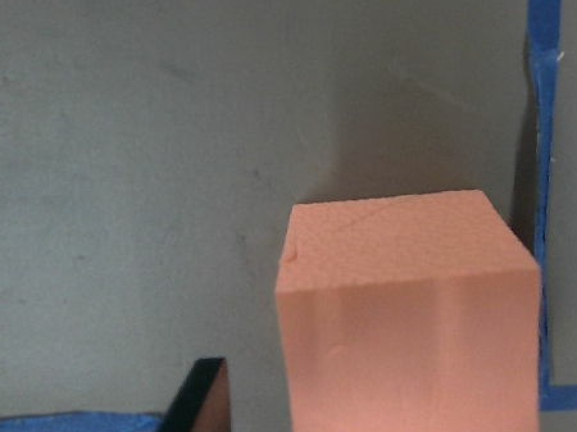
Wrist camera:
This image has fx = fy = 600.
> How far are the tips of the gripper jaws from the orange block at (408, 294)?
4.3 centimetres
